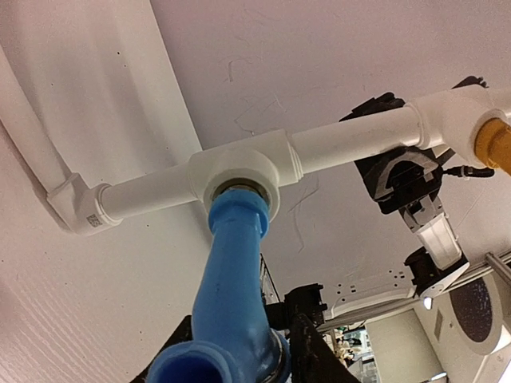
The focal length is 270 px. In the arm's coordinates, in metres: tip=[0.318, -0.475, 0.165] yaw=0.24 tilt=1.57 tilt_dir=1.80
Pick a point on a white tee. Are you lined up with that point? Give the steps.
White tee: at (239, 171)
Spot straight below the gripper: (28, 339)
Error right in the picture ~ -0.037 m (measured in the arm's xy plane; from this camera angle, the point appears right of the landing spot)
Error up in the picture ~ 0.056 m
Picture right, in the arm's axes = (cos(yaw), sin(yaw)) = (cos(0.24), sin(0.24)) = (0.971, 0.238)
Picture up, in the arm's axes = (-sin(yaw), cos(yaw)) = (-0.238, 0.971)
Move = error right * picture right + error up * picture up = -0.037 * (0.971, 0.238) + 0.056 * (-0.238, 0.971) = (-0.049, 0.046) m
Target = tip + move = (0.318, -0.475) + (-0.049, 0.046) = (0.269, -0.429) m
Distance to move = sqrt((-0.049)**2 + 0.046**2) = 0.067 m
Lined up (within 0.02 m)? 0.067 >= 0.02, so no
